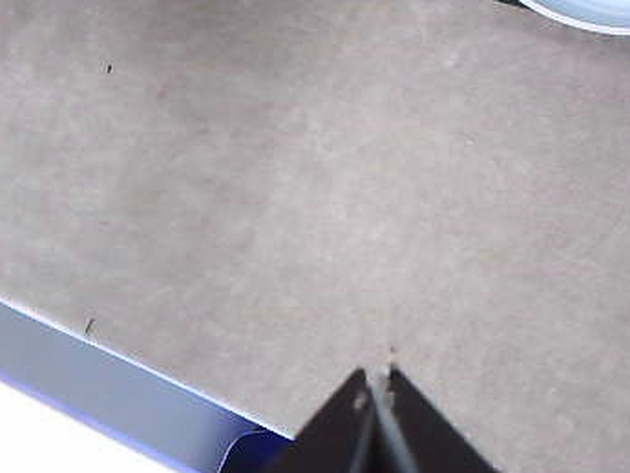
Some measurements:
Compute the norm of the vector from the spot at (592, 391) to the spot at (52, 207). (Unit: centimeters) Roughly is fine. 33 cm.
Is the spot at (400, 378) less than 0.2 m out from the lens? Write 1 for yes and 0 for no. 1
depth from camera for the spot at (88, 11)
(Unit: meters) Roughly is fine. 0.53 m.
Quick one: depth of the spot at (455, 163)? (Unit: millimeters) 418 mm.
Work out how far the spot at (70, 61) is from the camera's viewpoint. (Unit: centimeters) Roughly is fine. 53 cm.
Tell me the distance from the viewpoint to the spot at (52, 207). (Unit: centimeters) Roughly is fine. 51 cm.
